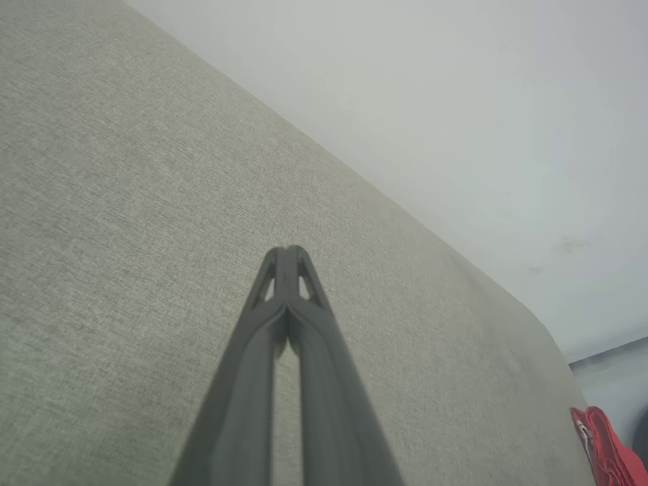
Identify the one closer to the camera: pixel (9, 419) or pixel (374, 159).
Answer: Pixel (9, 419).
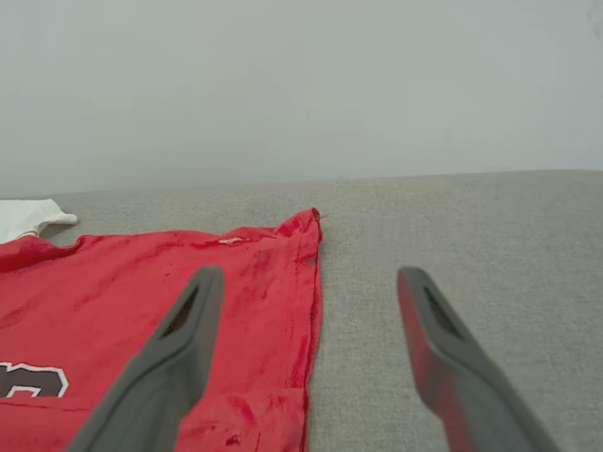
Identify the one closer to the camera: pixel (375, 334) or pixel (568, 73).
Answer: Pixel (375, 334).
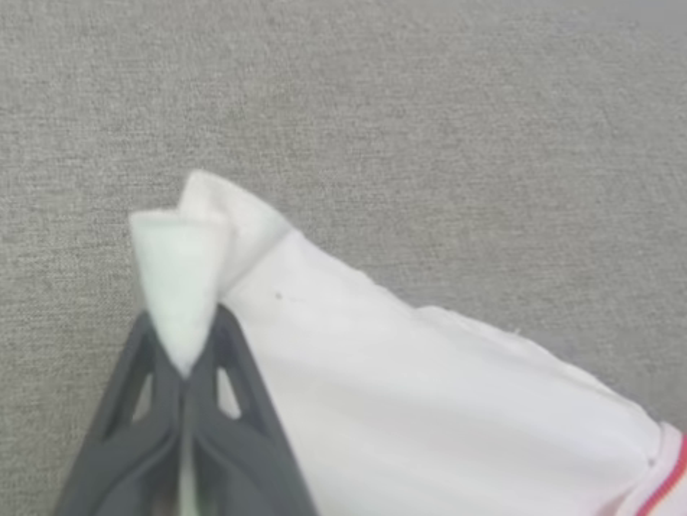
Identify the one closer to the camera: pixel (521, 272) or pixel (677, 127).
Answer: Pixel (521, 272).
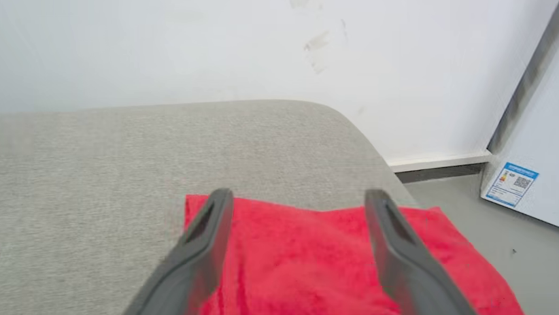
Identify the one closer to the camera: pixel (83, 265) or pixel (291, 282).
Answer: Pixel (291, 282).
